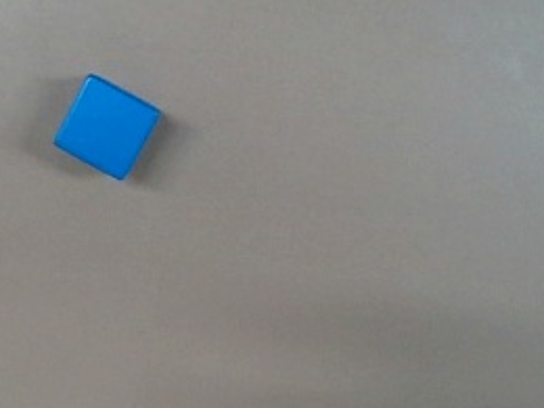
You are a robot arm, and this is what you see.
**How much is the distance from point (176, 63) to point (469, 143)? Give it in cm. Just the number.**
20.6

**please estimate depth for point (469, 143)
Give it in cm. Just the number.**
57.7

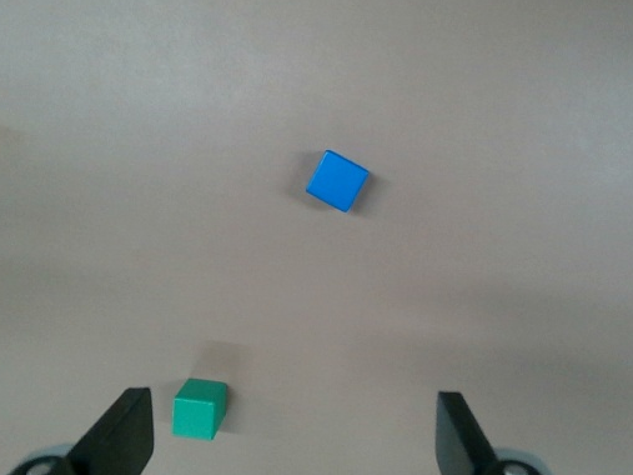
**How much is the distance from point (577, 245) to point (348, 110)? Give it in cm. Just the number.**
30.3

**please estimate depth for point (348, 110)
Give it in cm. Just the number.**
53.7

